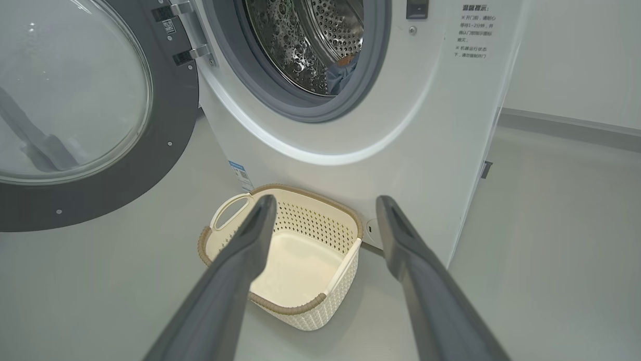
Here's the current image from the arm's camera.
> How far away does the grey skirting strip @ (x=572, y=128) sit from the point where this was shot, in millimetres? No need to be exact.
743mm
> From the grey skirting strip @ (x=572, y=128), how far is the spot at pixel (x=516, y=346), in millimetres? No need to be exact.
698mm
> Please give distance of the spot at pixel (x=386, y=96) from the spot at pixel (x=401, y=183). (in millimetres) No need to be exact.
127mm
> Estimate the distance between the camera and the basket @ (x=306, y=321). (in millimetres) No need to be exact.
392mm
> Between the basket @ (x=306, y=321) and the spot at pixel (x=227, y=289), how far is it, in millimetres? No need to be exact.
381mm
